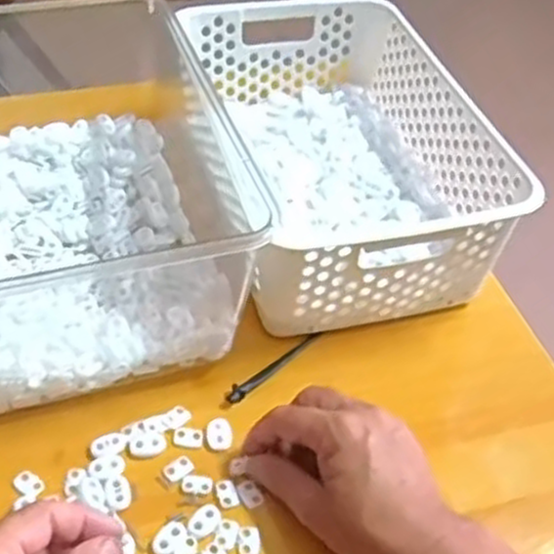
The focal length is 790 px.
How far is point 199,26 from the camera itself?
0.686 metres

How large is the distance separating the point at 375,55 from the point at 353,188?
0.547ft

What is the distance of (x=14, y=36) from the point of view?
1.379 meters

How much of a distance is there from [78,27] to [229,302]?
3.300 feet

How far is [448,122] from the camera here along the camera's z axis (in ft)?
2.078

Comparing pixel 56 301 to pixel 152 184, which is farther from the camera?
pixel 152 184

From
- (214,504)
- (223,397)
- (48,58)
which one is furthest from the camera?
(48,58)

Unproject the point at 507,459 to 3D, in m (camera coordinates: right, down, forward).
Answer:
(0.164, 0.130, 0.559)

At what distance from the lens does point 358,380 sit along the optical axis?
61.1 cm

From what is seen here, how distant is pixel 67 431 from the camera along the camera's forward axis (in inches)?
20.21

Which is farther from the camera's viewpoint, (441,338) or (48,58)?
(48,58)

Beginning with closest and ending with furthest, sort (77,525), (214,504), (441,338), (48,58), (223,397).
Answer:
(77,525) < (214,504) < (223,397) < (441,338) < (48,58)

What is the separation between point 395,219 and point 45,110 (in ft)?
1.020

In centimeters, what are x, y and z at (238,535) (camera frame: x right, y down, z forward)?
(-2.3, 15.4, 46.6)

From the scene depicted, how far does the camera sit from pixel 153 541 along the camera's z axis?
1.508 ft

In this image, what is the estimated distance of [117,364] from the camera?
20.10 inches

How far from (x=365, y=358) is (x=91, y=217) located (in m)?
0.245

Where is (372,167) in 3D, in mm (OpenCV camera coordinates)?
(81, -92, 664)

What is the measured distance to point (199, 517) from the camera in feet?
1.551

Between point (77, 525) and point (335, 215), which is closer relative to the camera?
point (77, 525)

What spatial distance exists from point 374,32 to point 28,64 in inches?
34.52

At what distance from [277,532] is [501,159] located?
0.307 m

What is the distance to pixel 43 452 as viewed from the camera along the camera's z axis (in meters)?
0.501
